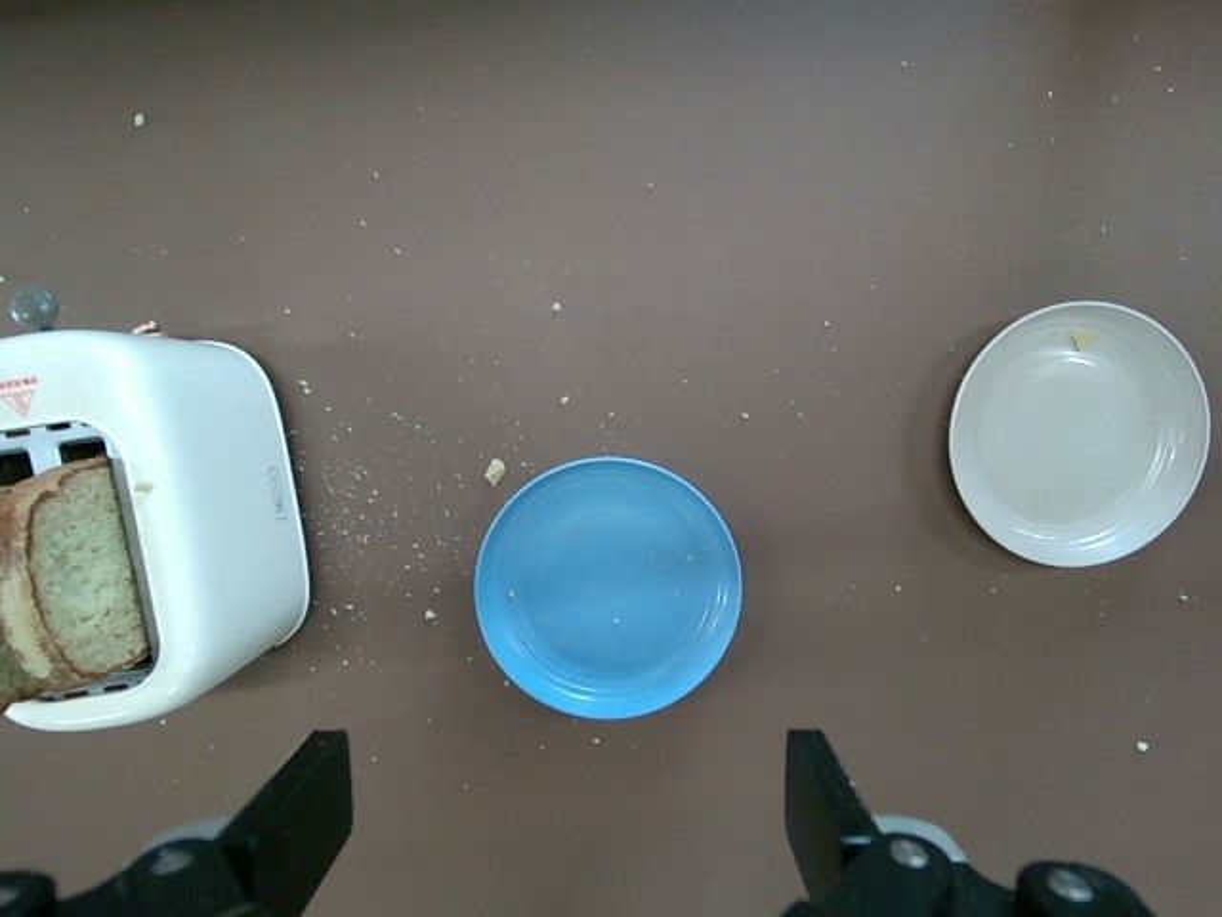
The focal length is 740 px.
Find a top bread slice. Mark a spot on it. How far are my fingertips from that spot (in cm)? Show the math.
Where the fingertips would meet: pixel (571, 746), depth ≈ 16.4 cm
Top bread slice: pixel (69, 597), depth ≈ 35.5 cm
Forward = object depth − fingertip depth = 35.5 − 16.4 = 19.1 cm
Right of the fingertips ≈ -25.5 cm
Down from the fingertips ≈ 0.1 cm
Total distance = √(forward² + right² + down²) = √(19.1² + (-25.5)² + 0.1²) = 31.9 cm
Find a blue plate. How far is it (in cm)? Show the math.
Location: (608, 574)
Opposite edges: (476, 588), (741, 588)
Apparent size = 741 − 476 = 265 px
Real size ≈ 19.7 cm
Depth = focal length × real size ÷ apparent size = 740 × 19.7 ÷ 265 = 55.0 cm
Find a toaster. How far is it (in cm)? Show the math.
Location: (180, 411)
Opposite edges: (150, 336), (159, 714)
Apparent size = √((159 − 150)² + (714 − 336)²) = 378 px
Real size ≈ 21.5 cm
Depth = focal length × real size ÷ apparent size = 740 × 21.5 ÷ 378 = 42.1 cm
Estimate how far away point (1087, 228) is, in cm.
55.5
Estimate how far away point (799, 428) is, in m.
0.564
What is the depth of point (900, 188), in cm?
55.1
